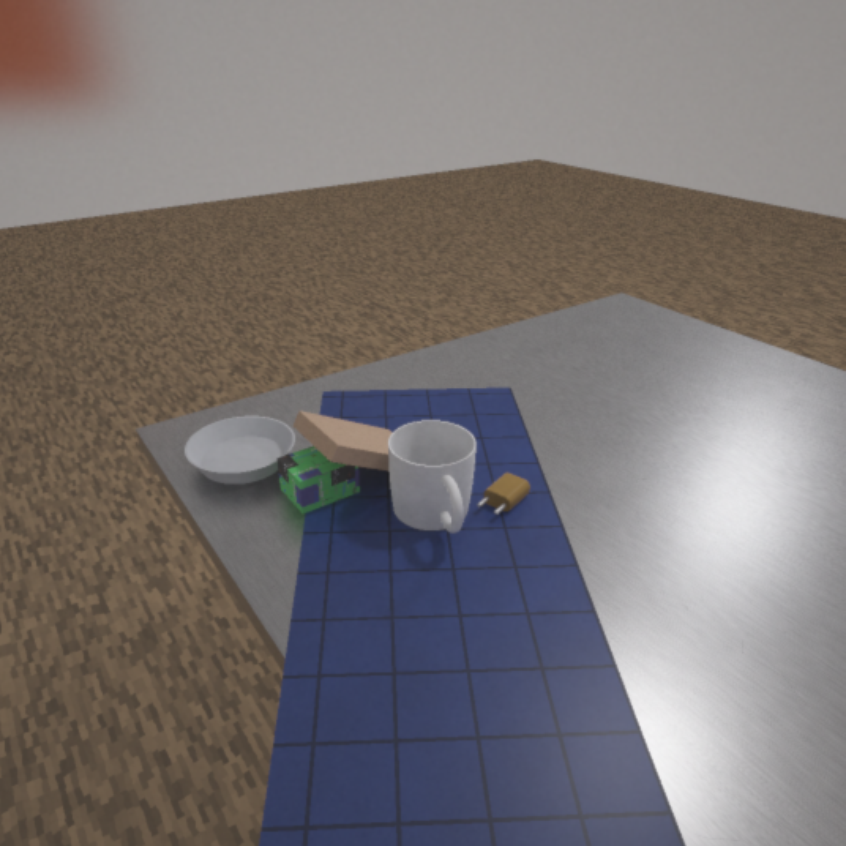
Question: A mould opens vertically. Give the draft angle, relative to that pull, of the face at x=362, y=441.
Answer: approximately 62°

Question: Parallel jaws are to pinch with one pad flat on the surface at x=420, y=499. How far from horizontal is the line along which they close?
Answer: approximately 3°

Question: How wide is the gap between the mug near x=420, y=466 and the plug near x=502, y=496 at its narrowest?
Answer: approximately 0.008 meters

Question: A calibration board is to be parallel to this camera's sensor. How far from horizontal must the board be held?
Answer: approximately 60°

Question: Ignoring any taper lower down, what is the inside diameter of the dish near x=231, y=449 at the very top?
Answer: approximately 0.113 meters

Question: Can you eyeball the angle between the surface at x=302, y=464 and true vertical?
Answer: approximately 90°

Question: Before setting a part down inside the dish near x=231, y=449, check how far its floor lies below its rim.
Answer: approximately 0.020 meters

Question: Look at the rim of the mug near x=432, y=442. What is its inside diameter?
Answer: approximately 0.079 meters

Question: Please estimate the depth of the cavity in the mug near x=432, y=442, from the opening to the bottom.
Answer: approximately 0.072 meters

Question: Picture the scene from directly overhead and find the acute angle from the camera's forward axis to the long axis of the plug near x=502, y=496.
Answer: approximately 37°

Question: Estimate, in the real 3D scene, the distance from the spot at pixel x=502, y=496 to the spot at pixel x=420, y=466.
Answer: approximately 0.104 meters

